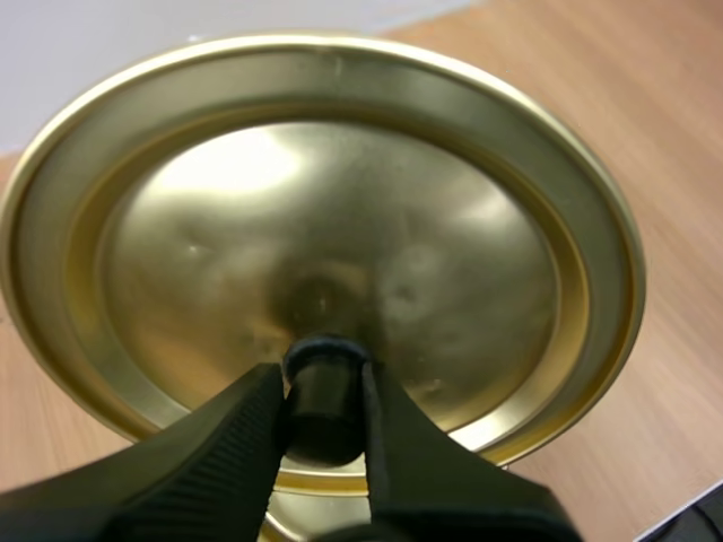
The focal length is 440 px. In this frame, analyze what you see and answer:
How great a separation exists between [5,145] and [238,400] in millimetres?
385

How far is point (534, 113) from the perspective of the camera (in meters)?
0.10

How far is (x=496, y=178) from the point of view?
111 millimetres

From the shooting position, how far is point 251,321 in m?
0.13

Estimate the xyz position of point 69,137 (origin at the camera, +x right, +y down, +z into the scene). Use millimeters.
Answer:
(-69, -31, 100)

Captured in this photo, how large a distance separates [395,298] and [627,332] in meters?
0.07

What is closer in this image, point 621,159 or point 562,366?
point 562,366

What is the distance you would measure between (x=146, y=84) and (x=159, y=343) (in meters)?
0.08

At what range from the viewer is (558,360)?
138mm

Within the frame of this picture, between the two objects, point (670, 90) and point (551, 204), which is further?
point (670, 90)

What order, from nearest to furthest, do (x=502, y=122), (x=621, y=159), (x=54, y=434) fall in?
1. (x=502, y=122)
2. (x=54, y=434)
3. (x=621, y=159)

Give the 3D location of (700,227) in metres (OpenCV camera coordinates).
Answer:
(0.258, -0.033, 0.339)

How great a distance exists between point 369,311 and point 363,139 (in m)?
0.05

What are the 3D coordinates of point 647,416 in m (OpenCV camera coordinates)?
(0.178, 0.094, 0.278)

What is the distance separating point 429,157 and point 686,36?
488mm

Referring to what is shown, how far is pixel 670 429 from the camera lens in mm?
275

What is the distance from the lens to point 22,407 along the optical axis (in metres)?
0.28

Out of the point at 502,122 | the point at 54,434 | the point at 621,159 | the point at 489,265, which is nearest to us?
the point at 502,122

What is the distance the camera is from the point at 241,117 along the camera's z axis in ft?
0.34

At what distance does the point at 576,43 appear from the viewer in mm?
427

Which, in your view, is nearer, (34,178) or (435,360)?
(34,178)

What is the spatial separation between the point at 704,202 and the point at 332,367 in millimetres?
368

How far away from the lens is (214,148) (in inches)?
4.29
